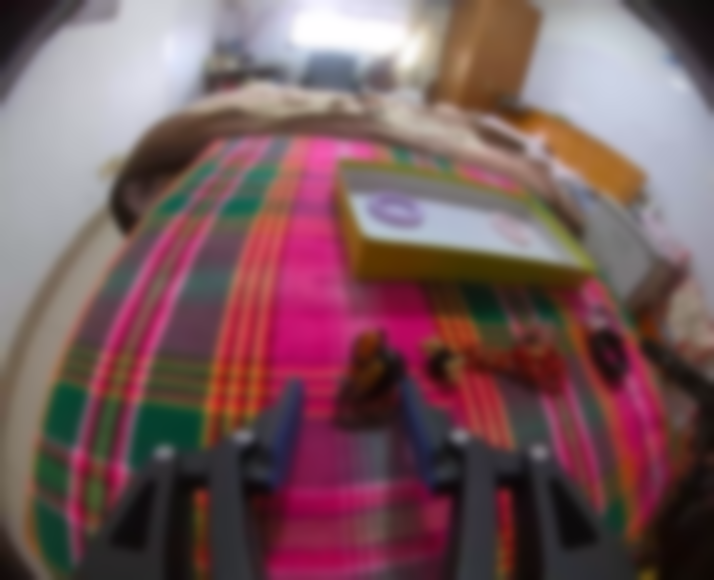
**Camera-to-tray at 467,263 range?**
Around 18.0 centimeters.

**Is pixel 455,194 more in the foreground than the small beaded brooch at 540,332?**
No.

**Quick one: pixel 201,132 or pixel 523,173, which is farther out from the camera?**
Pixel 523,173.

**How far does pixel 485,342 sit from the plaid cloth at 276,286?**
Around 13.9 centimeters.

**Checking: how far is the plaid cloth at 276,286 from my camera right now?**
Around 16.6 centimeters.

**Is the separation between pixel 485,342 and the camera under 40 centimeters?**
Yes.

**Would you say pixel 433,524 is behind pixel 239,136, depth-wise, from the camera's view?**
No.

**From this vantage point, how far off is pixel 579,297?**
Around 23.0 centimeters.

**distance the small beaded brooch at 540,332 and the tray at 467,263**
Around 7.6 centimeters.

